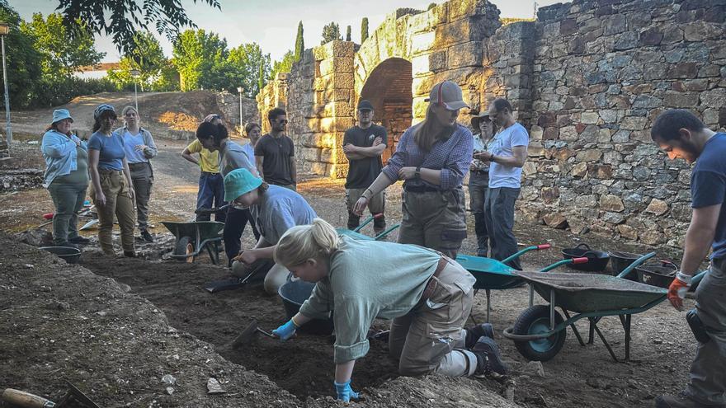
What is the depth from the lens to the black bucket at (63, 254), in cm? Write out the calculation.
Edge pixels: (40, 247), (79, 260)
True size parallel to the image plane ~ 39.6 cm
Apparent size = sqrt((79 - 40)**2 + (260 - 247)**2) = 41 px
Focal length ~ 500 px
Depth = focal length * true size / apparent size = 500 * 39.6 / 41 = 482.9 cm
